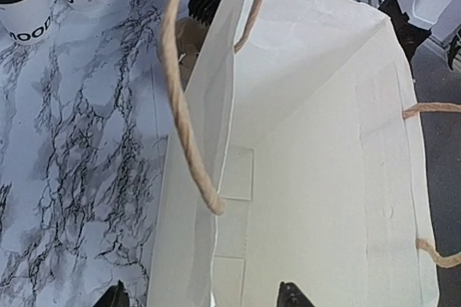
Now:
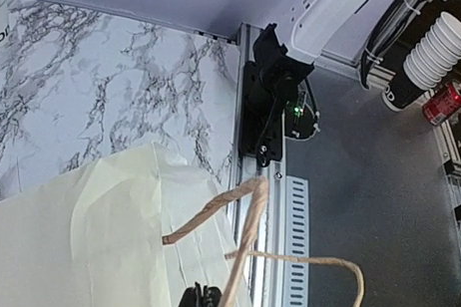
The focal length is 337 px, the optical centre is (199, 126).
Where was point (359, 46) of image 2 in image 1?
[452, 30]
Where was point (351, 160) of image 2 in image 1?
[435, 130]
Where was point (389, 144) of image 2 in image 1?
out of view
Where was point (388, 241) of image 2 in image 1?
[454, 209]
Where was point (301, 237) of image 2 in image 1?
hidden
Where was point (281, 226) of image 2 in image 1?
hidden
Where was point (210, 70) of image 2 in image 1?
hidden
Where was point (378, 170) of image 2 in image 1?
[454, 145]
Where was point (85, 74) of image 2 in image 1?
out of view
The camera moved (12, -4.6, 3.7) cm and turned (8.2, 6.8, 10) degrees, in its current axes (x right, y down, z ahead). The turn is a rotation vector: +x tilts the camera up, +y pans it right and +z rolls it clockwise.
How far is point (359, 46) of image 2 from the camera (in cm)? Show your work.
Match in image 1: (452, 30)
Lens distortion: too large to triangulate
Depth by eye: about 67.4 cm
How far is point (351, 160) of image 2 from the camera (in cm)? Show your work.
Match in image 1: (435, 130)
Lens distortion: too large to triangulate
Depth by eye: about 54.8 cm
